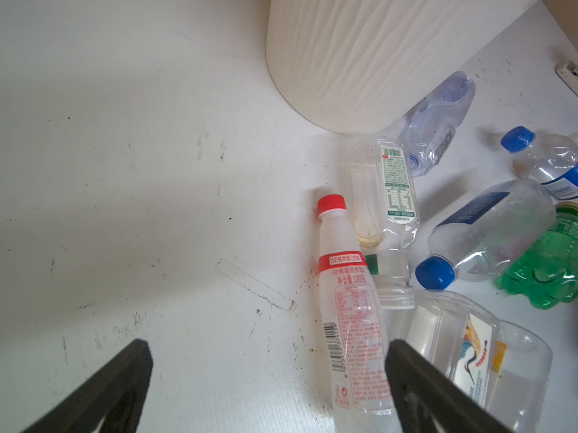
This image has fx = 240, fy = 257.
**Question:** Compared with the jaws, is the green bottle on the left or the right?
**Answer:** right

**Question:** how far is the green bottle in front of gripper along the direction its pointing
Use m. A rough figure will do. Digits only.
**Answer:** 0.14

